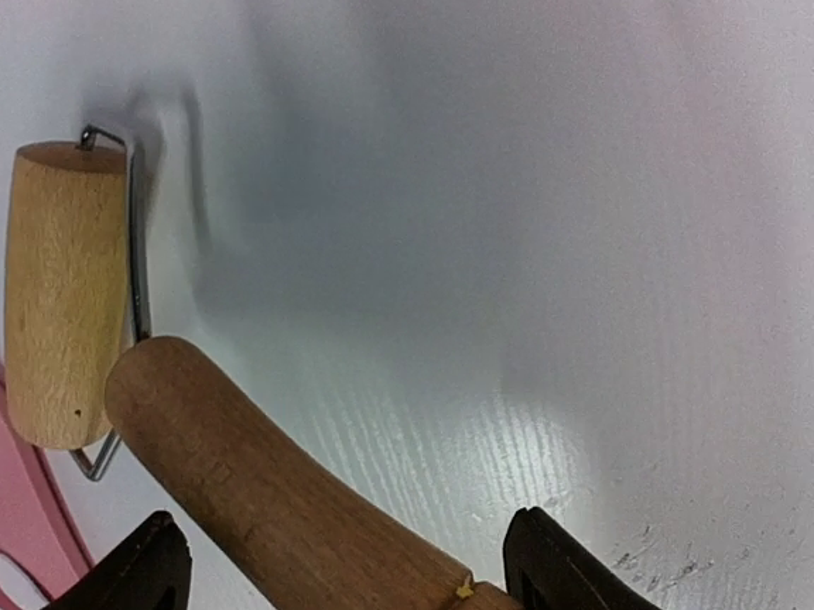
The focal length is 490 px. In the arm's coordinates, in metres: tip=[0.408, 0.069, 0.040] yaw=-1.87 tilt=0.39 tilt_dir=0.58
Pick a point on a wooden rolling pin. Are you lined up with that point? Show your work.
Wooden rolling pin: at (338, 565)
Where the gripper would land: (362, 535)
Gap right in the image ≈ 0.002 m
Gap up in the image ≈ 0.008 m (measured parallel to the ground, though from here the point appears below the landing spot)
Image right, in the arm's axes = (cos(yaw), sin(yaw)) = (cos(-1.87), sin(-1.87)) = (-0.295, -0.956)
Image up, in the arm's axes = (-sin(yaw), cos(yaw)) = (0.956, -0.295)
Move = gap right × image right + gap up × image up = 0.002 × (-0.295, -0.956) + 0.008 × (0.956, -0.295) = (0.007, -0.004) m
Target = tip + move = (0.408, 0.069) + (0.007, -0.004) = (0.415, 0.065) m
Length of the move = √(0.007² + (-0.004)²) = 0.008 m
Lined up (within 0.02 m)? 0.008 < 0.02, so yes
